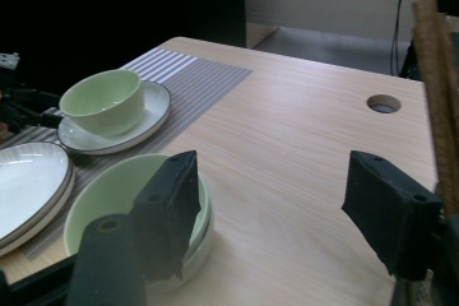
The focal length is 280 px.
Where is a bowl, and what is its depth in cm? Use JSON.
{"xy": [106, 87], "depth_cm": 46.2}
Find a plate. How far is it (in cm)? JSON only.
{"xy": [26, 179], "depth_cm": 38.4}
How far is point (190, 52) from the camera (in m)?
0.641
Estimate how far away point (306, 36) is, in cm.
213.1
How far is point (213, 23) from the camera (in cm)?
158.5
